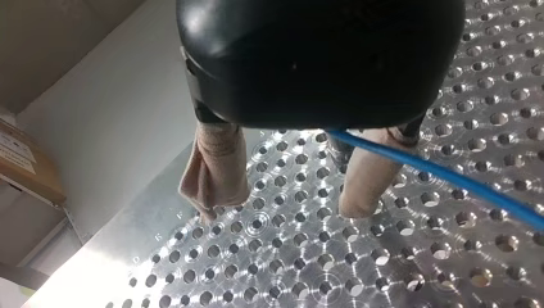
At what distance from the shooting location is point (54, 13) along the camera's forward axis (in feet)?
6.561

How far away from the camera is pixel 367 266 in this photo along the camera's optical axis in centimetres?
19.5

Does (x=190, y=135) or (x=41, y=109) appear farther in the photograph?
(x=41, y=109)

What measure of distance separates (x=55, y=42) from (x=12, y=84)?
0.994ft

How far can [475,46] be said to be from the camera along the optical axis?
9.68 inches

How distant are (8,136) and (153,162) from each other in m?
0.552

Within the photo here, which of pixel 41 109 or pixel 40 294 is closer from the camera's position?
pixel 40 294

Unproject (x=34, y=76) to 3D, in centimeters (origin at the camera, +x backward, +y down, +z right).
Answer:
(-204.4, -46.9, -126.8)

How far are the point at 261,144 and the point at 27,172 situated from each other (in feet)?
4.293

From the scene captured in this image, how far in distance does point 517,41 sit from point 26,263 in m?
1.565

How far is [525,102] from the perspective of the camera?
8.31 inches

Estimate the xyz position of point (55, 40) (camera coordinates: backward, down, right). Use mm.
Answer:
(-2050, -659, -1157)

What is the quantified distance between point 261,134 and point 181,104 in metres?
1.322

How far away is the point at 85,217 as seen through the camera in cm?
137.4

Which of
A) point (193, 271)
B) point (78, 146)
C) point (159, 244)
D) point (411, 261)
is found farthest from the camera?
point (78, 146)

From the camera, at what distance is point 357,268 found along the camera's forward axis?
0.645 ft

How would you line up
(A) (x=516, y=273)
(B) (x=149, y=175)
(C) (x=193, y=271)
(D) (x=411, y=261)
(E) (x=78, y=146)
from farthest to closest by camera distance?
(E) (x=78, y=146)
(B) (x=149, y=175)
(C) (x=193, y=271)
(D) (x=411, y=261)
(A) (x=516, y=273)

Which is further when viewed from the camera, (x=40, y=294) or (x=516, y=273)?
(x=40, y=294)

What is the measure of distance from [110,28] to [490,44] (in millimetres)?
2351

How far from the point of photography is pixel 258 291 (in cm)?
21.1

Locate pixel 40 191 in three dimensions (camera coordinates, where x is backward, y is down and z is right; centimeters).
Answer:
(-132.0, 8.7, -79.6)

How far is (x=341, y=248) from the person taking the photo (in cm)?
20.6

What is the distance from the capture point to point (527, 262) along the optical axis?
0.168 meters
